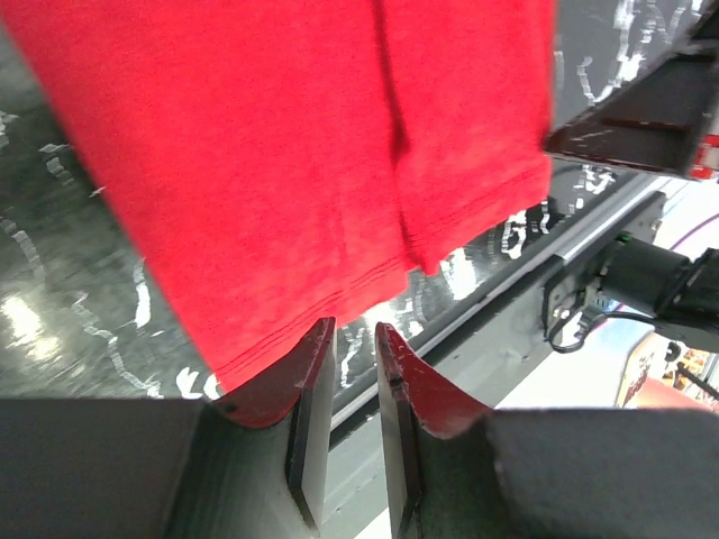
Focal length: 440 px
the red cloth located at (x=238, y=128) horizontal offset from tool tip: Left by 46 mm.
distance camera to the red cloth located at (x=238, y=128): 168 mm.
